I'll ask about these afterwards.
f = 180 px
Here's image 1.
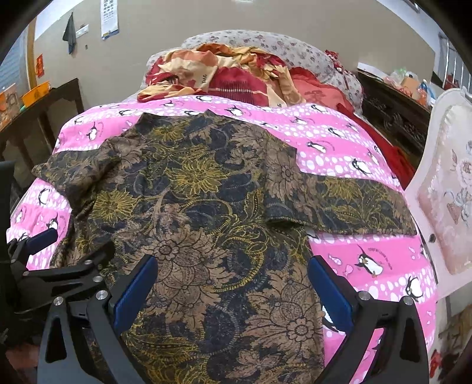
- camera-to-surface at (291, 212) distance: 24.3 cm
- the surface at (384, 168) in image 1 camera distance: 36.2 cm
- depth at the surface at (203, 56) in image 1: 60.4 cm
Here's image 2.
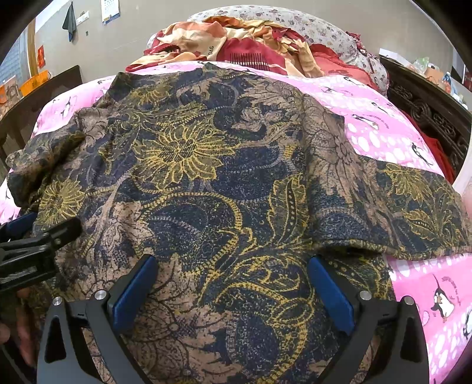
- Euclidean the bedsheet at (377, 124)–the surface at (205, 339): 34.1 cm
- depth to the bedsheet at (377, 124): 20.0 cm
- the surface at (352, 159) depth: 14.8 cm
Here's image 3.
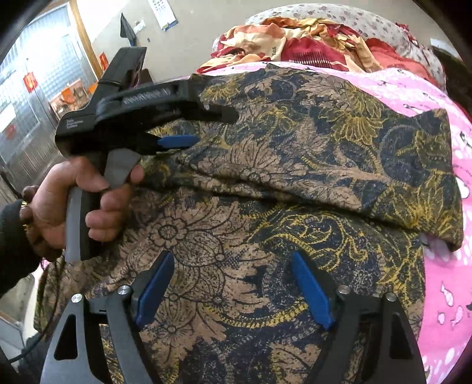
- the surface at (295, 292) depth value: 9.0 cm
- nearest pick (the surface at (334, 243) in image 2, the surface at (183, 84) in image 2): the surface at (334, 243) in image 2
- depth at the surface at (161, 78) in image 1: 56.8 cm
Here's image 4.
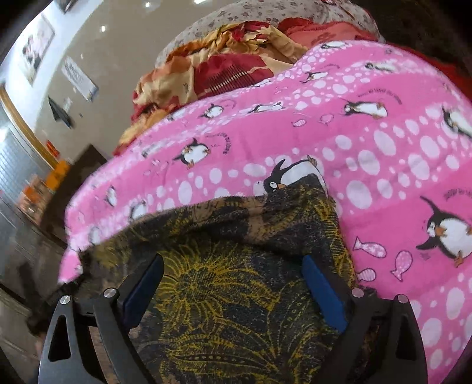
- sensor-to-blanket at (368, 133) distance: 11.2 cm
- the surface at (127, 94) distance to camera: 99.8 cm
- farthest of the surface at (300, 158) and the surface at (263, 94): the surface at (263, 94)
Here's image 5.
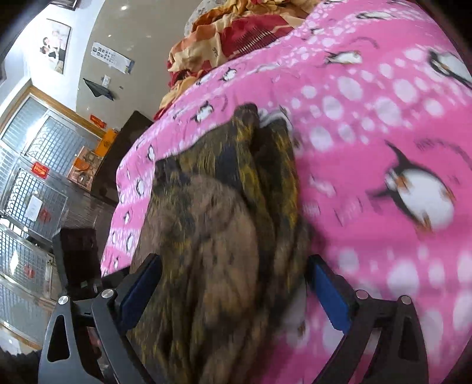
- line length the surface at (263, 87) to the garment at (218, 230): 16.3 cm
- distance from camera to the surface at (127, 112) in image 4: 112.7 cm
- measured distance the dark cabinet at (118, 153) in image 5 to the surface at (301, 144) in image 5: 189.2 cm
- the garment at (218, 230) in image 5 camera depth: 12.0 cm
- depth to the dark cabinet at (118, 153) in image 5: 151.0 cm
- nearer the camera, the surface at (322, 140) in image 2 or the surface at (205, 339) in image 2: the surface at (205, 339) in image 2
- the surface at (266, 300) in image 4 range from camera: 9.9 cm
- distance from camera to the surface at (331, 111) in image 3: 16.7 cm
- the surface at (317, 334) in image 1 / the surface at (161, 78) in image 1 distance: 86.9 cm
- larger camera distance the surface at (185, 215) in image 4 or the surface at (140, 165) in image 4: the surface at (140, 165) in image 4
